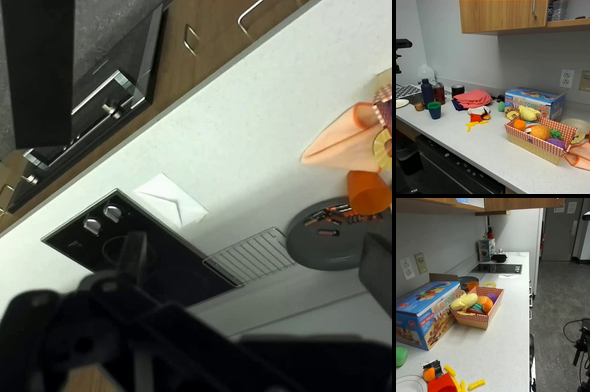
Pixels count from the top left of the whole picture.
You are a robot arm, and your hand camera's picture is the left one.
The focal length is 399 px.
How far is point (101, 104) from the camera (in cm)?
102.3
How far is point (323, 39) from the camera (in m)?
0.64
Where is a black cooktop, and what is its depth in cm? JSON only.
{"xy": [172, 267], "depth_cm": 112.6}
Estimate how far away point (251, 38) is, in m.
0.72
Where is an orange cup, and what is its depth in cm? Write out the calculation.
Pixel: (368, 193)
Edge pixels: (368, 171), (371, 215)
Size in the image = sqrt((371 - 368)^2 + (215 - 171)^2) = 44 px
Physical size ≈ 8.7 cm
Distance = focal length * physical size / size in the image = 399 * 8.7 / 44 = 78.9 cm
